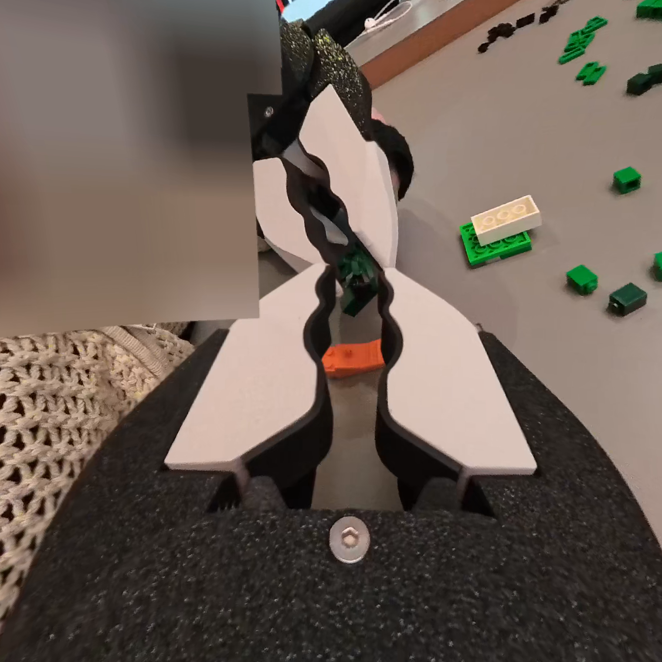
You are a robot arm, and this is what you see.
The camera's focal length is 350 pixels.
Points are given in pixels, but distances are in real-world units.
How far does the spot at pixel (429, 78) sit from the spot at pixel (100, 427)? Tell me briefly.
Just about 420 millimetres.
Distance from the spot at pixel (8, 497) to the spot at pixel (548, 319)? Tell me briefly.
I get 233 millimetres.
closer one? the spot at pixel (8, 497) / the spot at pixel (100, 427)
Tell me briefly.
The spot at pixel (8, 497) is the nearer one.
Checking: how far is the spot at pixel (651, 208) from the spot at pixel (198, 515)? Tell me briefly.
About 217 millimetres, straight-line.
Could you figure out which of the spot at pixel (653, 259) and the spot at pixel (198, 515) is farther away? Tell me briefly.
The spot at pixel (653, 259) is farther.
